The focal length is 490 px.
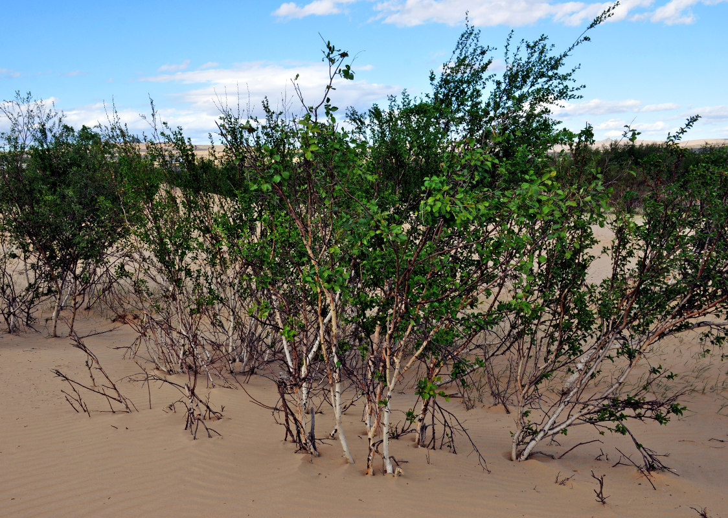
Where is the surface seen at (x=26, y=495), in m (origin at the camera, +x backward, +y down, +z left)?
(-3.81, 1.85, 2.64)

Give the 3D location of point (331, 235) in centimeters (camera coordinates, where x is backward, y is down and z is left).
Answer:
(-405, -20, 27)

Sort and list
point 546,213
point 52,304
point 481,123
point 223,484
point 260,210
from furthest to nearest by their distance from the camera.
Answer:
point 52,304, point 481,123, point 260,210, point 223,484, point 546,213

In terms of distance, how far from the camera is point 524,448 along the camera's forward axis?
524 centimetres

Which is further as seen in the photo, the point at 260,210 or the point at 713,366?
the point at 713,366

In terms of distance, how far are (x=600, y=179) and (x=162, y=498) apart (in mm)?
4139

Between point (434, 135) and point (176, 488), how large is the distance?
5.31 metres

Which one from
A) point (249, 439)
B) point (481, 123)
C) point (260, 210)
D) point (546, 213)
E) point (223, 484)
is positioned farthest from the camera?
point (481, 123)

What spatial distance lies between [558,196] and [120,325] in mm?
9823

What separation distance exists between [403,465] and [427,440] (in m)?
1.21

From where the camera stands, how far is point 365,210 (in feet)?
11.1

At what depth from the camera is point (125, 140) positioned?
859 centimetres

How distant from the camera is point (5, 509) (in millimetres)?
3580

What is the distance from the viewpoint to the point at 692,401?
746 centimetres

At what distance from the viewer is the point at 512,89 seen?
27.3 ft

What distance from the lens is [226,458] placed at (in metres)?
4.48

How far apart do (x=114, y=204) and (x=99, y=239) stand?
923mm

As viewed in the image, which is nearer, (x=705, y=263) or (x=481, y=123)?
(x=705, y=263)

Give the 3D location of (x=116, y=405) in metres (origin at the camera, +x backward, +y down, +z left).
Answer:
(-5.68, 1.71, 2.88)

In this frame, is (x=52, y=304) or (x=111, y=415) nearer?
(x=111, y=415)

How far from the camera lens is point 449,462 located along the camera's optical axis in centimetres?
481

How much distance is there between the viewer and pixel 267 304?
4031 millimetres

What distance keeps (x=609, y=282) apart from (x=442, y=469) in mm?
2879
